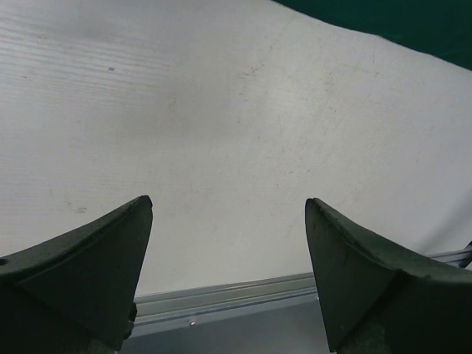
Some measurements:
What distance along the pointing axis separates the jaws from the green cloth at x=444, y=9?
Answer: The approach depth from the fingertips to the green cloth at x=444, y=9 is about 18.1 centimetres.
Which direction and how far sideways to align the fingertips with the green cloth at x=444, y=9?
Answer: To be in line with the green cloth at x=444, y=9, the fingertips should slide 16.4 centimetres to the right.
